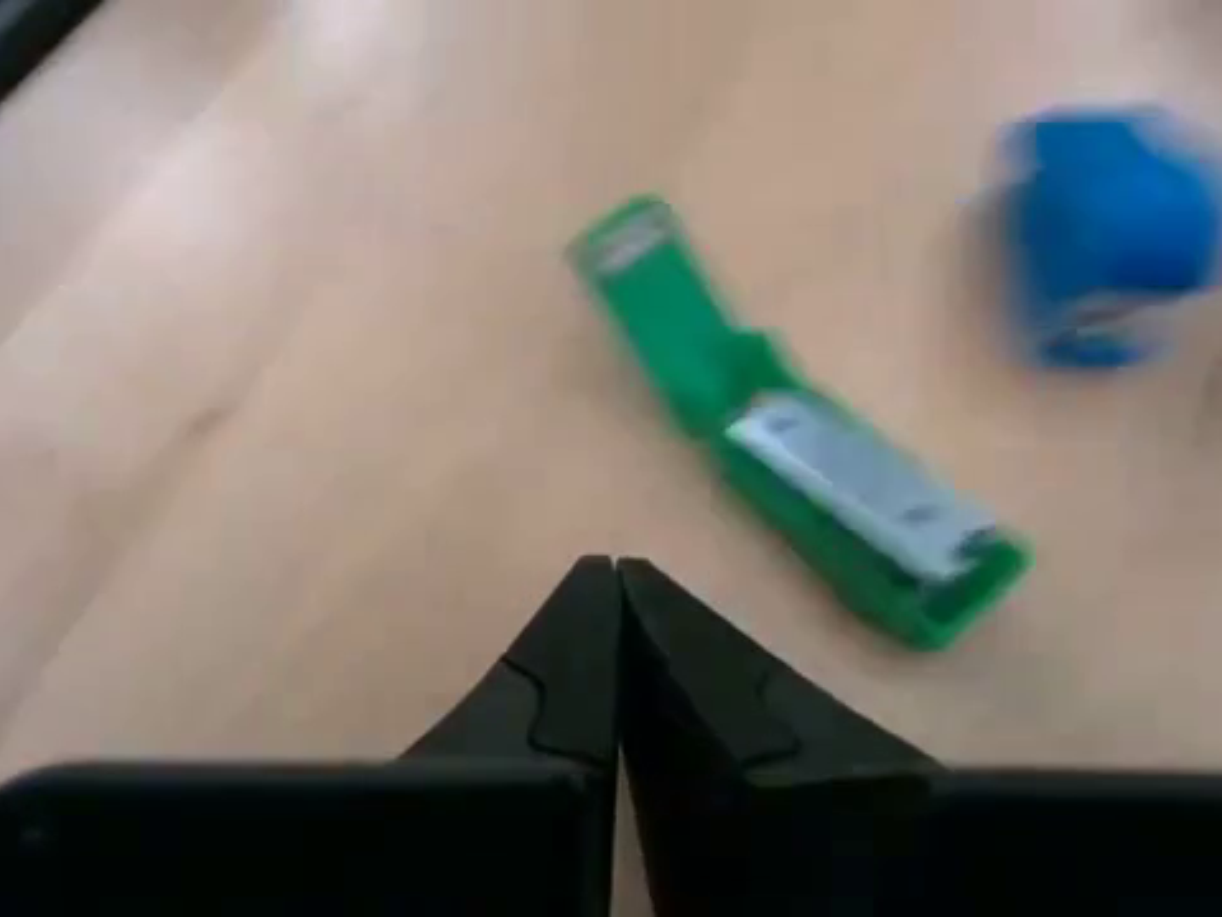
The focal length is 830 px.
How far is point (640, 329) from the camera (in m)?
0.125
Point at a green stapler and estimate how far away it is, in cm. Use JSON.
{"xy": [803, 434], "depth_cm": 11.3}
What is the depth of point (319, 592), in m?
0.118
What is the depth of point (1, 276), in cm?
15.0
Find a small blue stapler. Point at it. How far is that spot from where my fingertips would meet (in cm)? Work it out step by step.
Where the fingertips would meet: at (623, 600), depth ≈ 10.9 cm
Small blue stapler: at (1121, 225), depth ≈ 11.0 cm
Forward = object depth - fingertip depth = 11.0 - 10.9 = 0.1 cm
Right of the fingertips ≈ 6.7 cm
Down from the fingertips ≈ -5.0 cm
Total distance = √(forward² + right² + down²) = √(0.1² + 6.7² + (-5.0)²) = 8.4 cm
